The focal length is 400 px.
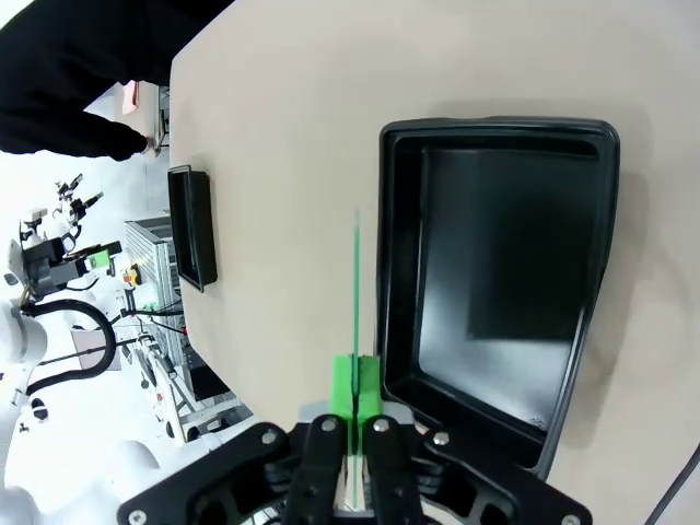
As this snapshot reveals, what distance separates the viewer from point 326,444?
0.10m

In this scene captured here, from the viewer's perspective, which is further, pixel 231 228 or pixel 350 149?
pixel 231 228

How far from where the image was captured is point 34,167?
86.68 inches

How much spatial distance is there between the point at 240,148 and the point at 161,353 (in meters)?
1.67

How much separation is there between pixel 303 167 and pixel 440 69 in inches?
6.63

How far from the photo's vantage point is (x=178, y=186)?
24.01 inches

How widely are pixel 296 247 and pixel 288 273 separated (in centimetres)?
3.5

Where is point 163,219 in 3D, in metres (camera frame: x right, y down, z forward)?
(-1.222, -0.349, 2.363)

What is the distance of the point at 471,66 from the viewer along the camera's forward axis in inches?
8.04

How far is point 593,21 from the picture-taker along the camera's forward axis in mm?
141

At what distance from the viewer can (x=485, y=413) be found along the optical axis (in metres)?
0.23

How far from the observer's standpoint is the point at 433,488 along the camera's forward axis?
96mm

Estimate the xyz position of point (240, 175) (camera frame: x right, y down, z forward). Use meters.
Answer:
(-0.134, -0.118, 0.457)

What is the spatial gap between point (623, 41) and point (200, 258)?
21.47 inches

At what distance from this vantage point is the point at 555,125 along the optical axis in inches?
5.85

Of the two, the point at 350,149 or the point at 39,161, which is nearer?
the point at 350,149

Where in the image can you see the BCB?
(358, 296)
